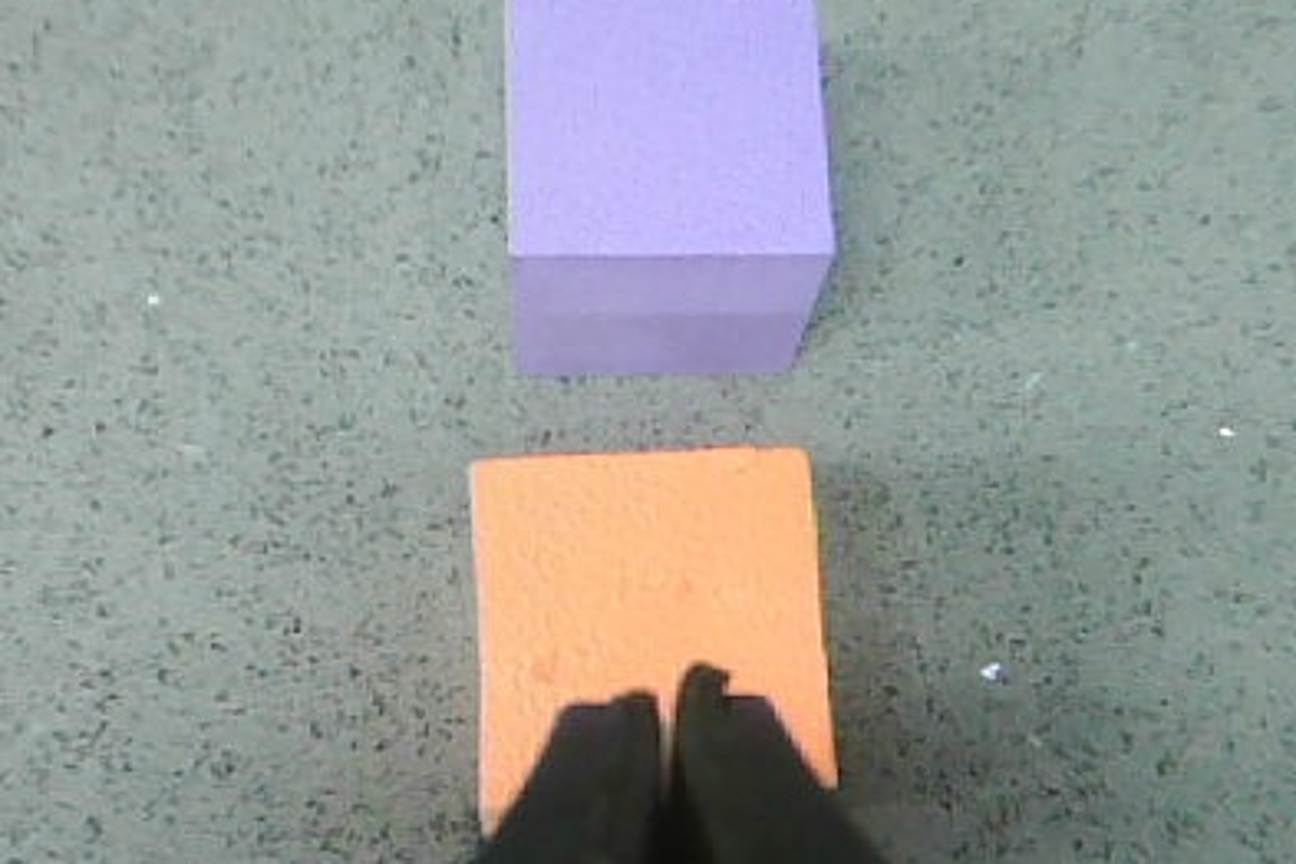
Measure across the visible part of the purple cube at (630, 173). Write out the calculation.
Actual size ≈ 5.9 cm
Endpoints: (509, 173), (826, 173)
Apparent size = 826 - 509 = 317 px
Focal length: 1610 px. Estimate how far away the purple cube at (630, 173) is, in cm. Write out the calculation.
Distance = focal length · actual size / apparent size = 1610 · 5.9 / 317 = 30.0 cm
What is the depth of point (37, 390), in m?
0.342
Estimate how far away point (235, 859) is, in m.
0.313
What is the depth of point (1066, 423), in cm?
35.5
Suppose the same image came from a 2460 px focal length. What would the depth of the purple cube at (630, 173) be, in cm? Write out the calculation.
Distance = focal length · actual size / apparent size = 2460 · 5.9 / 317 = 45.8 cm
